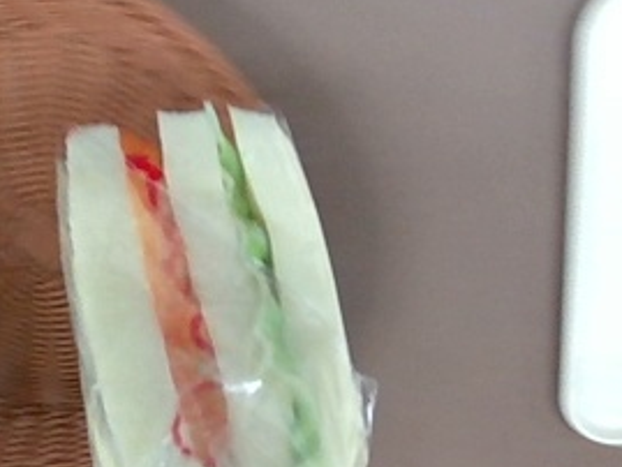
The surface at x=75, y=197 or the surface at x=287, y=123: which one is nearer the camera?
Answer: surface at x=75, y=197
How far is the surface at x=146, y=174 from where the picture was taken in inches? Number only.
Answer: 6.9
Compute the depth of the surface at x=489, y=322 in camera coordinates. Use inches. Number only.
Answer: 20.1
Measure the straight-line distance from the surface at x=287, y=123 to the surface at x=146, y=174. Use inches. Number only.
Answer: 12.2
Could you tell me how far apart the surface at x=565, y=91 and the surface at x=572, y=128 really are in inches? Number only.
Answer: 0.8
